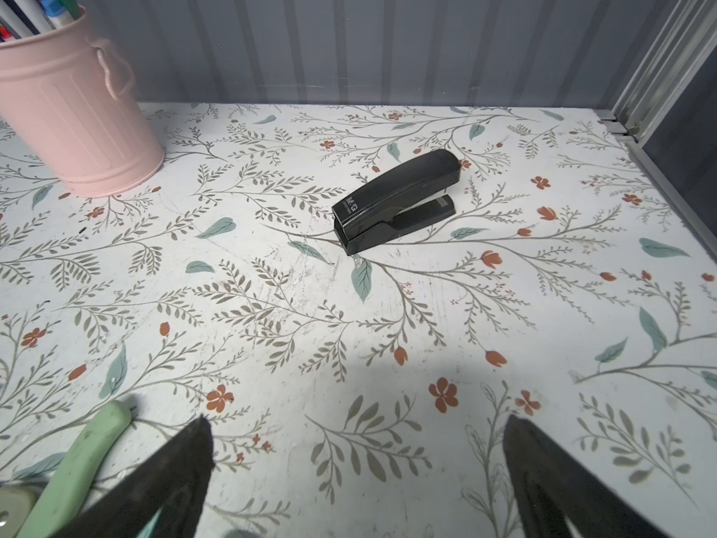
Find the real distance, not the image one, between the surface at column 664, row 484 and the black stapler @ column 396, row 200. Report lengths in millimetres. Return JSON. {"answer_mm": 204}
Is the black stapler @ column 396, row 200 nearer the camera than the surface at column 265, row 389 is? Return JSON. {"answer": false}
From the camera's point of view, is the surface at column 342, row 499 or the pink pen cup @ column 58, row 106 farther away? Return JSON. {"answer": "pink pen cup @ column 58, row 106"}
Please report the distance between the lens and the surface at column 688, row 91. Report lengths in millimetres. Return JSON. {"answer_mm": 310}
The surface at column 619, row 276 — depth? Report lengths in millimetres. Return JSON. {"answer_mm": 217}
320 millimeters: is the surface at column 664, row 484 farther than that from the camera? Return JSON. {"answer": false}
